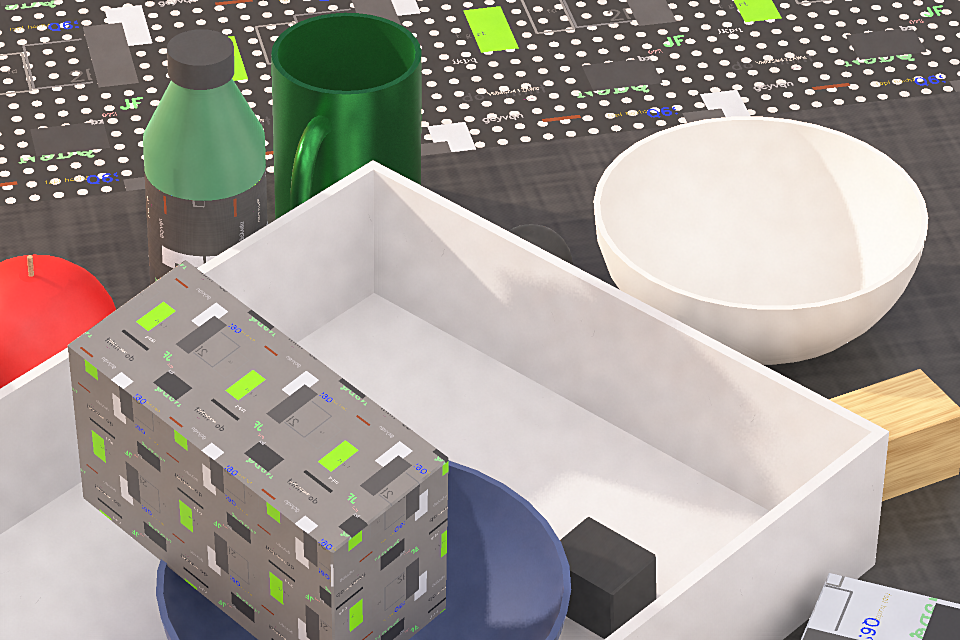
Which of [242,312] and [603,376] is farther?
[603,376]

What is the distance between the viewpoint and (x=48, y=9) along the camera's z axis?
3.673m

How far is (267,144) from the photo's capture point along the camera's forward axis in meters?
3.482

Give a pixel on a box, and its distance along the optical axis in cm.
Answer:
[258,469], 137.7 cm

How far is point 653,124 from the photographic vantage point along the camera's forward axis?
3.519 metres

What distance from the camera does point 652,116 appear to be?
3.531m

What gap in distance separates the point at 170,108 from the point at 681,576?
0.311 m

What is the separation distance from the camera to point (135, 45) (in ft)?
11.879

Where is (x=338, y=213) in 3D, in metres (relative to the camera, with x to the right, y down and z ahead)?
(-0.066, -0.050, 1.659)

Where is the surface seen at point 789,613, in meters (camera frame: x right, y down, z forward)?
(0.132, 0.125, 1.515)

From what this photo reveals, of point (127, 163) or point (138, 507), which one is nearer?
point (138, 507)

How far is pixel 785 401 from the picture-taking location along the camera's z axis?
154.3 centimetres

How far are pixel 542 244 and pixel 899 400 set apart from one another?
0.638 ft

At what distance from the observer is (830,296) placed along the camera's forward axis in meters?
1.707

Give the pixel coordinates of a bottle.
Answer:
(202, 158)

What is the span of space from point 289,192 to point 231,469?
1.220 feet

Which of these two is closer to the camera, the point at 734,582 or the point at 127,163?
the point at 734,582

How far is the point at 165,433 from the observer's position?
4.584ft

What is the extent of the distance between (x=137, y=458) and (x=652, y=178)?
0.385 meters
